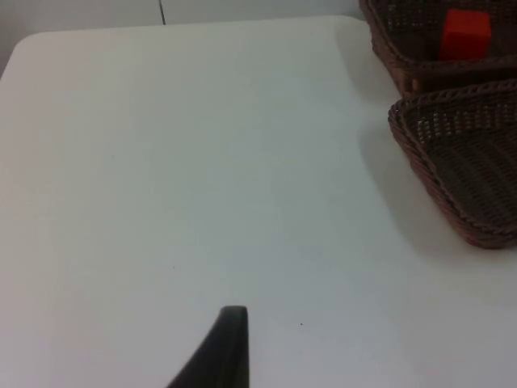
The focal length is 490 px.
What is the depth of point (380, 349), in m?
0.412
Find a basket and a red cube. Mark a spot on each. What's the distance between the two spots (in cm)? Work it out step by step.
Basket: pixel (456, 133), depth ≈ 54.7 cm
Red cube: pixel (465, 40), depth ≈ 59.5 cm
Difference across the image ≈ 12.2 cm
Depth difference = 59.5 - 54.7 = 4.8 cm
Distance = √(difference across the image² + depth difference²) = √(12.2² + 4.8²) = 13.1 cm
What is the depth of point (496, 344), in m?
0.413
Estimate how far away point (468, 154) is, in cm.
53.5
